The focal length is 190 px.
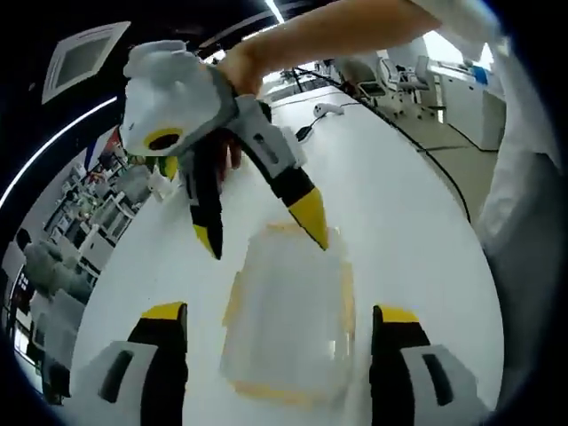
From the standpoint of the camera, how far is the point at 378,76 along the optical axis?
175.6 cm

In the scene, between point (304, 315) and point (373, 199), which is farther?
point (373, 199)

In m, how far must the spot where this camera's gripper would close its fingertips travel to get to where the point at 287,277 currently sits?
0.13

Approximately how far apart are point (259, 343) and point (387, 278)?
0.18 metres

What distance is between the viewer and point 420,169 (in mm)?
290

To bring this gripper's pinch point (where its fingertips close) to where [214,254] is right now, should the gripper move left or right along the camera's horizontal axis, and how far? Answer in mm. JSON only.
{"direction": "left", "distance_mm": 71}

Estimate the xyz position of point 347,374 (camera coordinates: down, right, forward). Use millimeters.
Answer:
(161, 68, 136)

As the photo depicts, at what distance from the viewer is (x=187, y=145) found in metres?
0.14

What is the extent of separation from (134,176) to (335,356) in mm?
3067

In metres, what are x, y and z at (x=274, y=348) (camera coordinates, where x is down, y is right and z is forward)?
(0.153, -0.008, 0.186)

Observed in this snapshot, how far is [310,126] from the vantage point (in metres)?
0.60

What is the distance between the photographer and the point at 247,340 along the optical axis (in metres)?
0.20

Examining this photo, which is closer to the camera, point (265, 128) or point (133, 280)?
point (265, 128)

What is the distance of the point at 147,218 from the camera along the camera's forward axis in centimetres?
66.0

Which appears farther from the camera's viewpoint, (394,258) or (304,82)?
(304,82)

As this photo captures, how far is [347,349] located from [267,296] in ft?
0.42

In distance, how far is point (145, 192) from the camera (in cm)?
217.7

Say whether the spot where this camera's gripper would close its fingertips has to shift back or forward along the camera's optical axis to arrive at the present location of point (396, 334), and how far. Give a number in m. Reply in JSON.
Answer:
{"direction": "back", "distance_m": 0.059}

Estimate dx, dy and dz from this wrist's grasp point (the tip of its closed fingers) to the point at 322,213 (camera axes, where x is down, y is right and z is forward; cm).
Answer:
(-5.5, 3.1, 0.5)

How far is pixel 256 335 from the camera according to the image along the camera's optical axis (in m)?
0.20

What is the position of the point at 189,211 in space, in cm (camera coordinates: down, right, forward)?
(-2.4, -27.4, 51.3)

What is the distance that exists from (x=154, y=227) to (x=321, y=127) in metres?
0.69

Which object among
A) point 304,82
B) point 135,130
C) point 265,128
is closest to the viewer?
point 135,130

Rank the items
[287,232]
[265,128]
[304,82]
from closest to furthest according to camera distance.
[265,128]
[287,232]
[304,82]

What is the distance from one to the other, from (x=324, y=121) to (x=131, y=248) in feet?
2.88

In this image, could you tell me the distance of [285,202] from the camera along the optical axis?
0.13 m

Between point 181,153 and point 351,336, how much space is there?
25.4 centimetres
